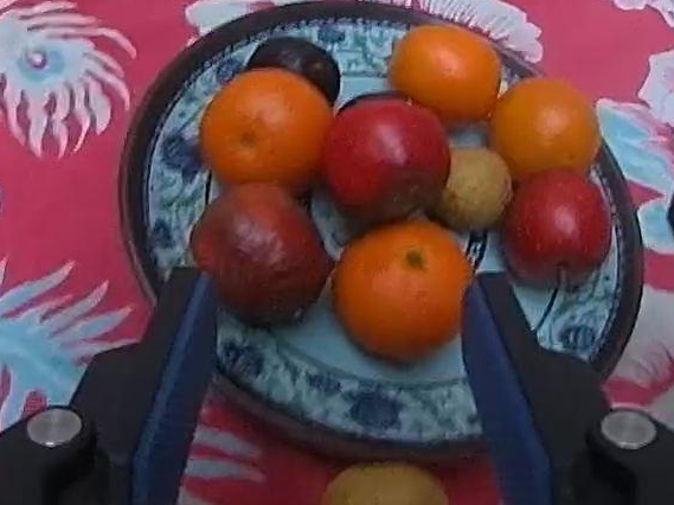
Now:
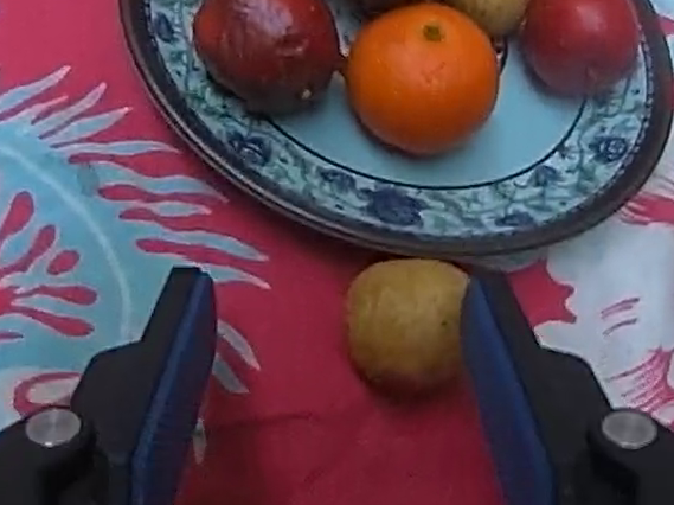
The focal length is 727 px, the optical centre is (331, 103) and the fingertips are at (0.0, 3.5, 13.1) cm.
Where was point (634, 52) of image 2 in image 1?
[606, 243]
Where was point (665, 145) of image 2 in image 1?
[632, 327]
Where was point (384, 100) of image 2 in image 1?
[368, 318]
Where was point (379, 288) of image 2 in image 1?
[360, 487]
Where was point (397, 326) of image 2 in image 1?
out of view
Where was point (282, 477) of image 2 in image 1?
out of view
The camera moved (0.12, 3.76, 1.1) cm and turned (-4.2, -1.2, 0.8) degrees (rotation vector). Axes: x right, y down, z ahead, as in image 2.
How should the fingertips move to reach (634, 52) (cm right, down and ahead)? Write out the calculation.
Match in image 1: (606, 243)
Lens distortion: too large to triangulate
Depth by eye ~ 17.5 cm
Right of the camera ~ 7.8 cm
Down from the camera ~ -1.3 cm
From the fingertips = (right, down, depth) - fingertips = (7.8, -1.3, 17.5) - (0.0, 3.5, 13.1) = (7.8, -4.8, 4.4) cm
Between the fingers? no
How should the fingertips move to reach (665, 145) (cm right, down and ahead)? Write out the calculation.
Match in image 1: (632, 327)
Lens distortion: too large to triangulate
Depth by eye ~ 16.8 cm
Right of the camera ~ 8.3 cm
Down from the camera ~ 1.0 cm
From the fingertips = (right, down, depth) - fingertips = (8.3, 1.0, 16.8) - (0.0, 3.5, 13.1) = (8.3, -2.5, 3.7) cm
Between the fingers? no
